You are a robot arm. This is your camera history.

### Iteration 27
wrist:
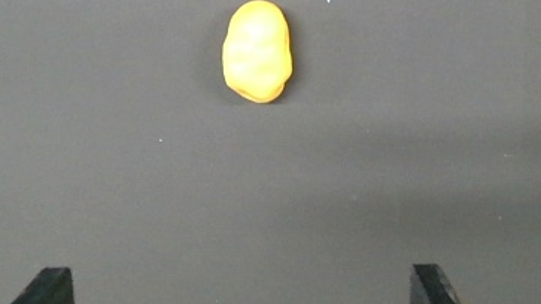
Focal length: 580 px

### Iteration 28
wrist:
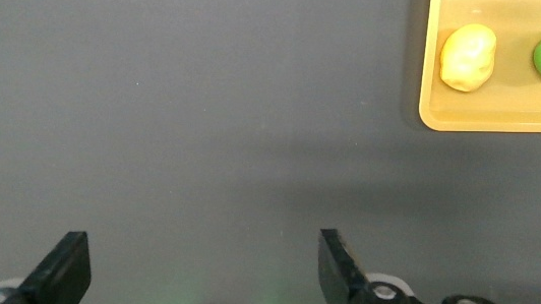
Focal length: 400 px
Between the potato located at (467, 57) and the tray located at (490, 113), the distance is 5 inches.
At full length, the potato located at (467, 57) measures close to 4 inches.
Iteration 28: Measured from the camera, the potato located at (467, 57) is 21 inches away.
